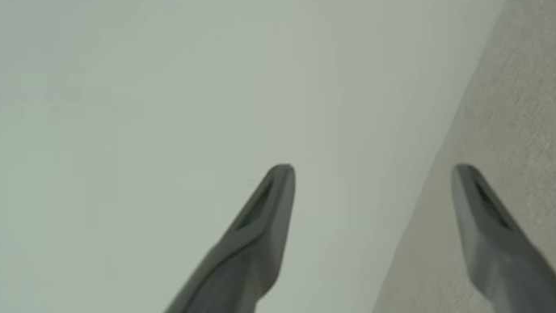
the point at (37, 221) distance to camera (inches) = 36.2
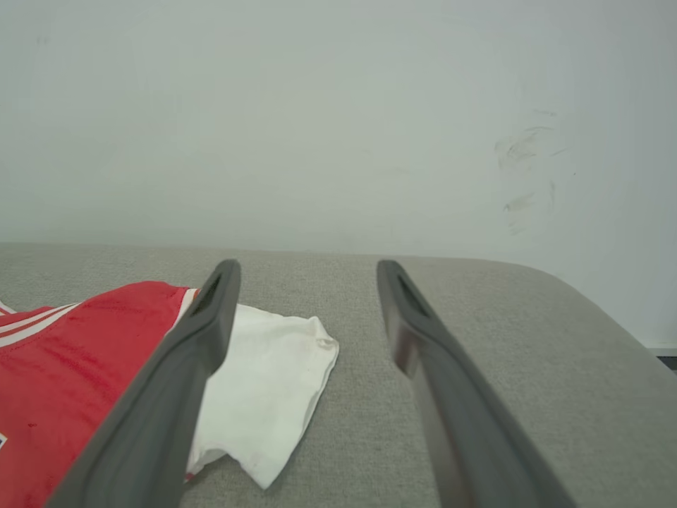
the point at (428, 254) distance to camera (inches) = 25.3
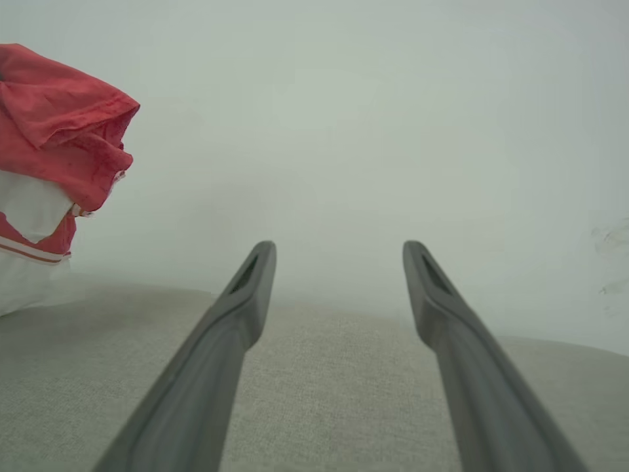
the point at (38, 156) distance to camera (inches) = 11.0
